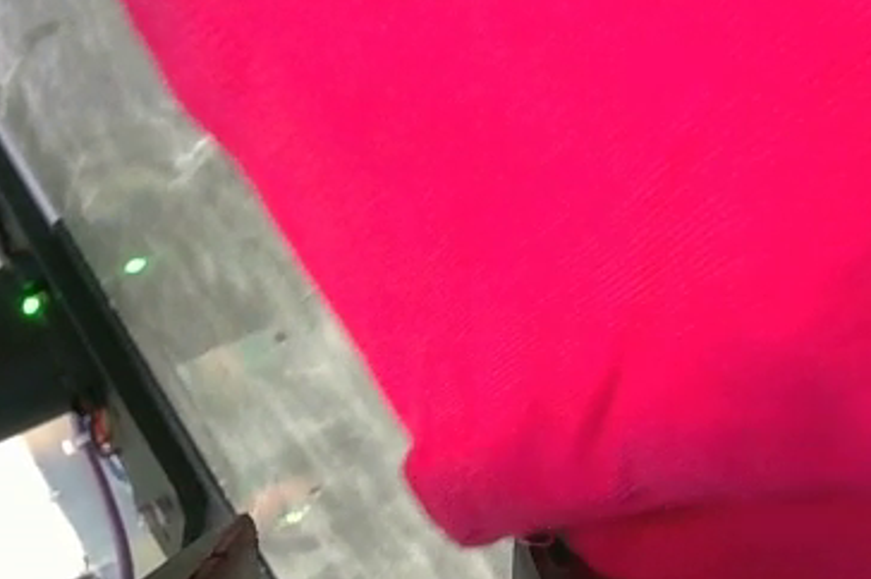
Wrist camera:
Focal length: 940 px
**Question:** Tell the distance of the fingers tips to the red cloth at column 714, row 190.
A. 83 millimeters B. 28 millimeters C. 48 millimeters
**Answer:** A

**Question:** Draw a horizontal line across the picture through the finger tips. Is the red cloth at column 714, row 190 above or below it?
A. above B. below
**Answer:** A

